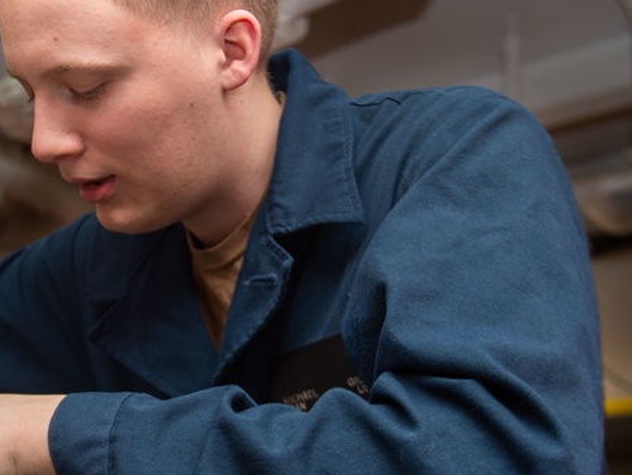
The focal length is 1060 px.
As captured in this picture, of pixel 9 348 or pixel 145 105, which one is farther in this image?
pixel 9 348

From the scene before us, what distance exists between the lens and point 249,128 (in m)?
1.23

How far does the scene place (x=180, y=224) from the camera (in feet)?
4.45

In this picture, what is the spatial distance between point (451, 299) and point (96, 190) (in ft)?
1.56

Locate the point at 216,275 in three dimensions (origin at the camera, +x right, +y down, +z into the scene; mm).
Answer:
(-127, 48, 1337)

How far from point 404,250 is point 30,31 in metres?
0.45

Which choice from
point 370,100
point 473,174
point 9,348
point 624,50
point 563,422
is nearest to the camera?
point 563,422

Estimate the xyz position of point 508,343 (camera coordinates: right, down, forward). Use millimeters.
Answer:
(147, 81, 817)

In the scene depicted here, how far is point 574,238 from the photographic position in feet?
3.19

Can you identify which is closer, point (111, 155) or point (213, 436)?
point (213, 436)

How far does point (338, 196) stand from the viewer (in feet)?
3.77

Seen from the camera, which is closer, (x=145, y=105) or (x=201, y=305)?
(x=145, y=105)

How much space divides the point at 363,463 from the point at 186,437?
0.14 meters

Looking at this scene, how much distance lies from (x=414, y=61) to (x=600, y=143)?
888mm

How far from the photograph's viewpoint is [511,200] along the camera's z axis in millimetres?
951

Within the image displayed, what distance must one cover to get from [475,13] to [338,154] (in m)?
2.59

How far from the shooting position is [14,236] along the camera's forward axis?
4.17 meters

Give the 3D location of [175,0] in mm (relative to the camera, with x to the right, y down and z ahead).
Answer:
(-147, -247, 1099)

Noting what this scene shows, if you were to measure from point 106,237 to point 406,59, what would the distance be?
2.60m

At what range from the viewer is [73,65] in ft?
3.42

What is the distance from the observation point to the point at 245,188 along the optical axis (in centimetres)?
124

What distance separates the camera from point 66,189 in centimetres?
385

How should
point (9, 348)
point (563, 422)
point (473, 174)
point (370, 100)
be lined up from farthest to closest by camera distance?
point (9, 348)
point (370, 100)
point (473, 174)
point (563, 422)
